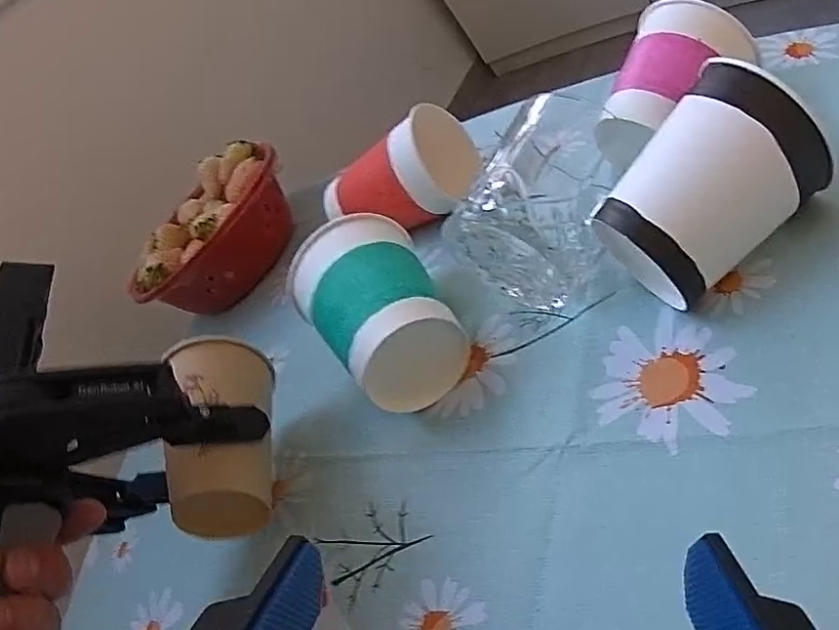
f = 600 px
Is the tan cup near (219, 487) to the right of the teal-banded cup near (360, 284) or to the left of it, in the image?
left
Hey, quick question: would the teal-banded cup near (360, 284) be too wide for the gripper if the fingers open to 3 cm?
yes
Should the teal-banded cup near (360, 284) go down or up in the frame in order to reach the tan cup near (219, 487)?
down
